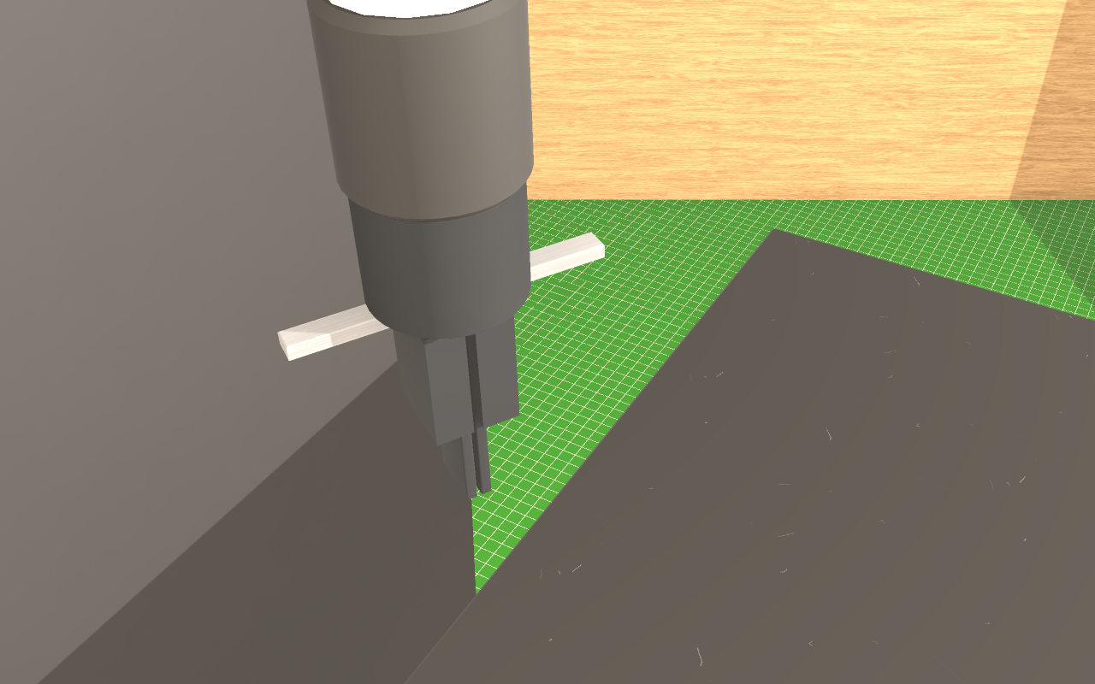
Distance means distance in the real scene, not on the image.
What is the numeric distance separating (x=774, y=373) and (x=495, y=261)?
47.1 centimetres

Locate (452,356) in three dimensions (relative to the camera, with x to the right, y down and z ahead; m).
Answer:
(-0.032, 0.005, 0.385)

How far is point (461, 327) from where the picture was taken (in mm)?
364

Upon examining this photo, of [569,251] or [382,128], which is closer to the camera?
[382,128]

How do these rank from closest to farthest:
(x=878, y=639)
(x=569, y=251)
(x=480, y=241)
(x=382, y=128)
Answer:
(x=382, y=128) → (x=480, y=241) → (x=569, y=251) → (x=878, y=639)

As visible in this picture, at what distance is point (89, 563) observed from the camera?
829mm

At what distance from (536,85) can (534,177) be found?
0.741ft

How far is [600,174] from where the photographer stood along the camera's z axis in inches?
102.73

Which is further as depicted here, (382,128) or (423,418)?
(423,418)

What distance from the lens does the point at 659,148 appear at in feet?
8.431

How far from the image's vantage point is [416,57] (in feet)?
0.990

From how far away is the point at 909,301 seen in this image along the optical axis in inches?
33.86

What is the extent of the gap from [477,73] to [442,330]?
3.49 inches

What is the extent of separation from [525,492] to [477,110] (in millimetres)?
1606

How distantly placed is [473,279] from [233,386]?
602 millimetres

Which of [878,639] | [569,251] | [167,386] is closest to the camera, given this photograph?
[569,251]

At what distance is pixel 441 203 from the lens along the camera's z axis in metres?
0.331

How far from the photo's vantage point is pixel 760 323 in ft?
2.744

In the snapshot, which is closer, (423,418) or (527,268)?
(527,268)

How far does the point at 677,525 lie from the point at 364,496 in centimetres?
53.8

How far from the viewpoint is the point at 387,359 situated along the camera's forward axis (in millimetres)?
1102

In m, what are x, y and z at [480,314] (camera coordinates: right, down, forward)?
(-0.021, -0.009, 0.364)

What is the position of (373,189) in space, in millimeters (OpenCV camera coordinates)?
(-50, -44, 332)
